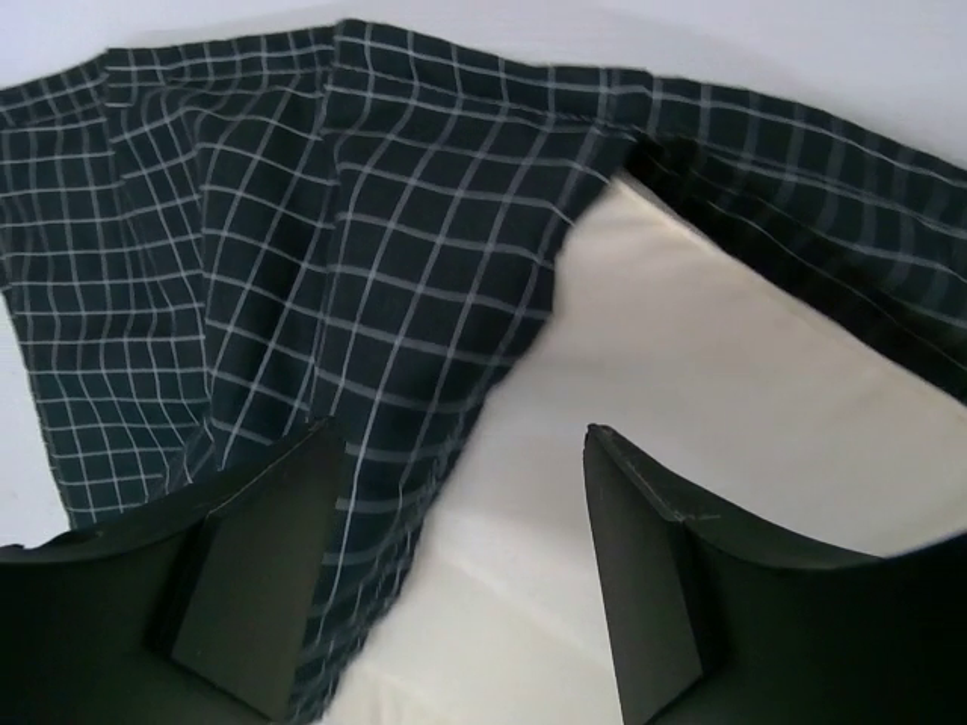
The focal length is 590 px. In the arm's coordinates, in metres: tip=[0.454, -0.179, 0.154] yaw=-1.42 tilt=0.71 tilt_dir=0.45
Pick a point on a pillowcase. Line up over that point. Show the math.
Pillowcase: pixel (380, 227)
Where the gripper would land: (508, 389)
Error right in the picture: about -0.035 m
Error up in the picture: about 0.054 m
Picture right, in the arm's axes = (cos(yaw), sin(yaw)) = (cos(-1.42), sin(-1.42)) = (0.150, -0.989)
Picture up, in the arm's axes = (-sin(yaw), cos(yaw)) = (0.989, 0.150)
Move = error right * picture right + error up * picture up = -0.035 * (0.150, -0.989) + 0.054 * (0.989, 0.150) = (0.048, 0.043) m
Goal = tip + move = (0.454, -0.179) + (0.048, 0.043) = (0.502, -0.136) m
Distance to move = sqrt(0.048^2 + 0.043^2) = 0.064 m
Lined up already (within 0.02 m)? 0.064 >= 0.02, so no
